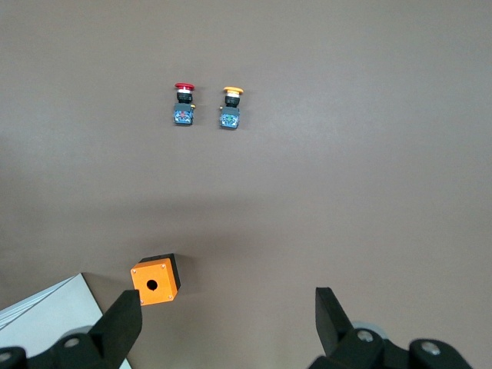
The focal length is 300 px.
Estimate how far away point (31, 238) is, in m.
0.642
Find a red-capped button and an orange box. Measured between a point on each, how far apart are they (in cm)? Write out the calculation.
Red-capped button: at (183, 86), depth ≈ 57.4 cm
Orange box: at (154, 276), depth ≈ 58.1 cm
Difference across the image ≈ 37.4 cm
Depth difference = 58.1 - 57.4 = 0.7 cm
Total distance = sqrt(difference across the image^2 + depth difference^2) = sqrt(37.4^2 + 0.7^2) = 37.4 cm
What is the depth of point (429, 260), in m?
0.636
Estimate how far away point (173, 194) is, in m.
0.628
